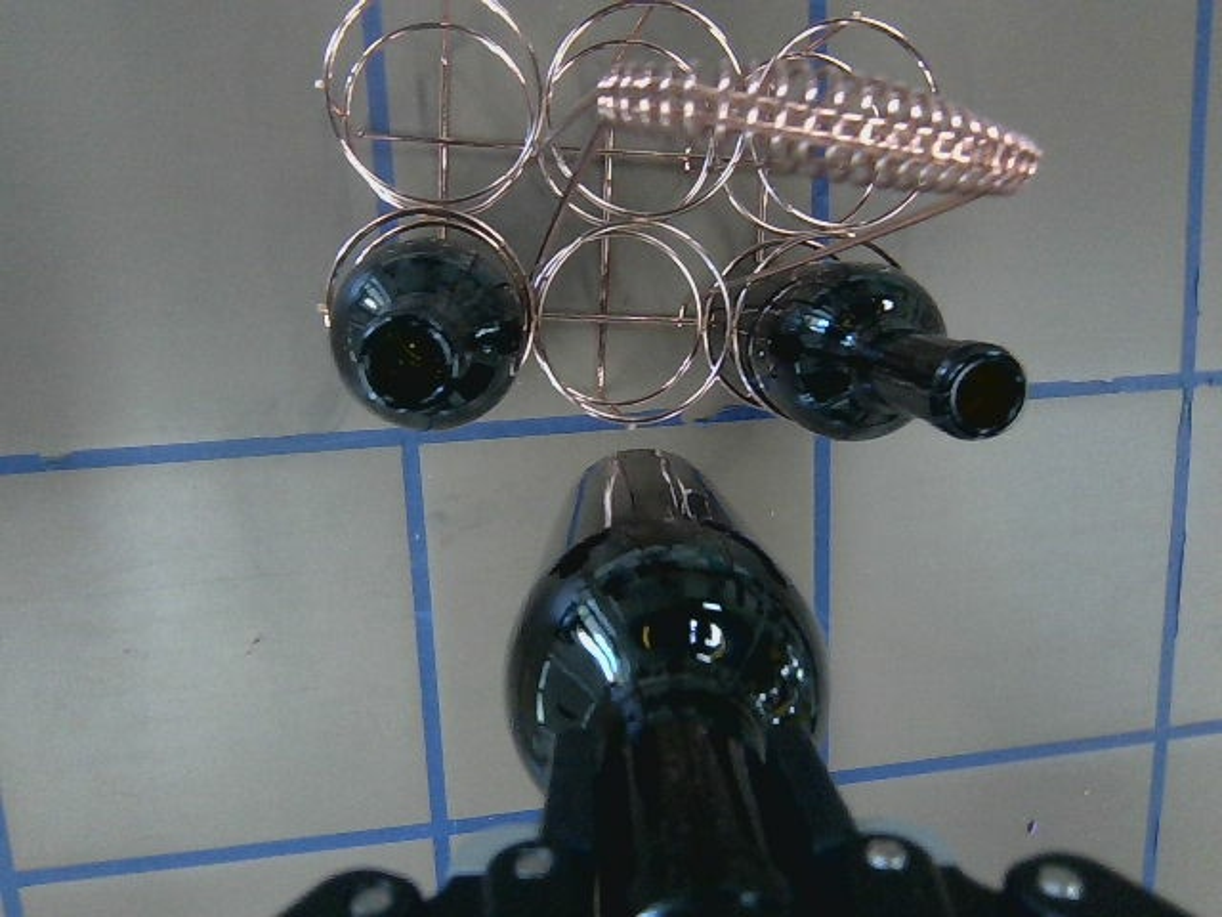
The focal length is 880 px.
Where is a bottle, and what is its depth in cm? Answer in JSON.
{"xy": [426, 316], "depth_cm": 23.0}
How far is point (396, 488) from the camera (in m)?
0.490
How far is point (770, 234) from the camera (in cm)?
49.5
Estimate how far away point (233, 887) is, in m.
0.517
